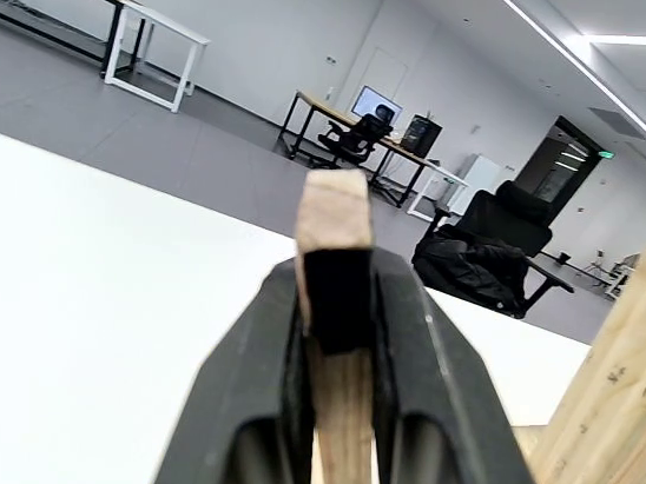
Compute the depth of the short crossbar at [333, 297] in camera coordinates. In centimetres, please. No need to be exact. 6 cm.
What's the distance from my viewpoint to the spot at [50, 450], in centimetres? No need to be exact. Estimated at 18 cm.
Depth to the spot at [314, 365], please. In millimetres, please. 71 mm, roughly.
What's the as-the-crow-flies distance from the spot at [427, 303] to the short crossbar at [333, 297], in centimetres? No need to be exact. That's roughly 2 cm.
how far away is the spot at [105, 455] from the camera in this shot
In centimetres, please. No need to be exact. I'd say 19 cm.
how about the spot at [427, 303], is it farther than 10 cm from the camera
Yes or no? no
